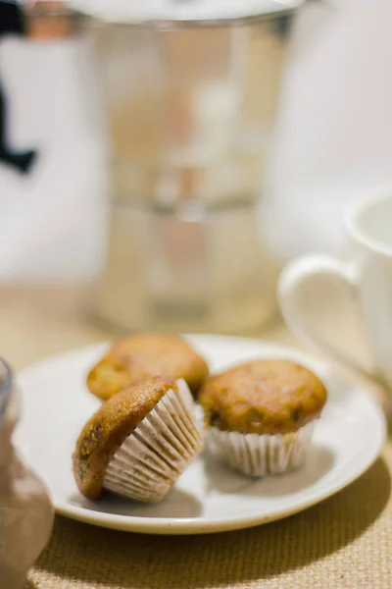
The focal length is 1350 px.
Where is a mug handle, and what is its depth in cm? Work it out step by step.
Pixel: (298, 304)
Edges: (301, 257), (365, 377)
Size in pixels = √((365 - 301)² + (377 - 257)²) = 136 px
Physical size ≈ 6.7 cm
Depth = focal length × physical size / size in pixels = 1350 × 6.7 / 136 = 66.5 cm
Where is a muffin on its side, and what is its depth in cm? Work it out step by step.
Pixel: (138, 442)
Edges: (80, 491), (191, 396)
Size in pixels = √((191 - 80)² + (491 - 396)²) = 146 px
Physical size ≈ 6.0 cm
Depth = focal length × physical size / size in pixels = 1350 × 6.0 / 146 = 55.5 cm
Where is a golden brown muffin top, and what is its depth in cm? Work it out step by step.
Pixel: (263, 398)
Edges: (200, 402), (325, 393)
Size in pixels = √((325 - 200)² + (402 - 393)²) = 125 px
Physical size ≈ 5.5 cm
Depth = focal length × physical size / size in pixels = 1350 × 5.5 / 125 = 59.4 cm
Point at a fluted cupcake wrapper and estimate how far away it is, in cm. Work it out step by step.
Pixel: (157, 449)
Edges: (124, 495), (192, 399)
Size in pixels = √((192 - 124)² + (495 - 399)²) = 118 px
Physical size ≈ 4.8 cm
Depth = focal length × physical size / size in pixels = 1350 × 4.8 / 118 = 54.9 cm
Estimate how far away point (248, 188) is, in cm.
82.7
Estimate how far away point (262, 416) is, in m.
0.586
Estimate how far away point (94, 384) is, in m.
0.617
